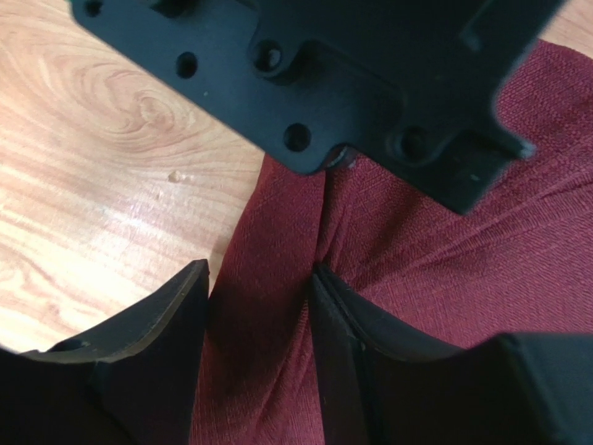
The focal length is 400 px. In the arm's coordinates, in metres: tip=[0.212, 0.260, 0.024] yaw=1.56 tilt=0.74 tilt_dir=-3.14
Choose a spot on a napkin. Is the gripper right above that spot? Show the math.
Napkin: pixel (516, 232)
Going straight down, the gripper lands at: (255, 267)
Error right in the picture ≈ 0.102 m
Error up in the picture ≈ 0.011 m
Picture right, in the arm's axes = (cos(yaw), sin(yaw)) = (cos(1.56), sin(1.56)) = (0.011, 1.000)
Picture up, in the arm's axes = (-sin(yaw), cos(yaw)) = (-1.000, 0.011)
Move = error right × picture right + error up × picture up = 0.102 × (0.011, 1.000) + 0.011 × (-1.000, 0.011) = (-0.010, 0.102) m
New position = tip + move = (0.212, 0.260) + (-0.010, 0.102) = (0.202, 0.362) m
Distance to move = √((-0.010)² + 0.102²) = 0.102 m
Lined up (within 0.02 m)? 0.102 ≥ 0.02, so no
